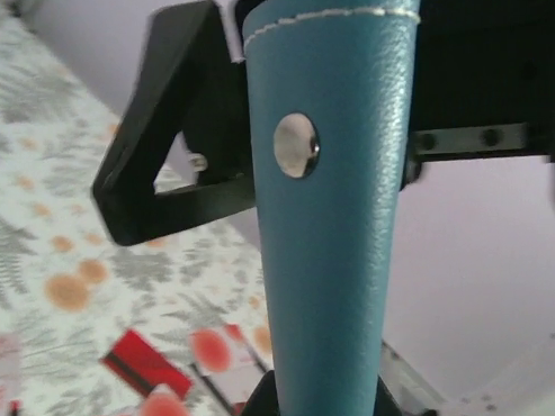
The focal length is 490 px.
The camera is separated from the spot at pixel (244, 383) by fifty-four centimetres.
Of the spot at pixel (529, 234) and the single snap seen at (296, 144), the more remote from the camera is the spot at pixel (529, 234).
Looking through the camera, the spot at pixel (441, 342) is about seventy-nine centimetres away.
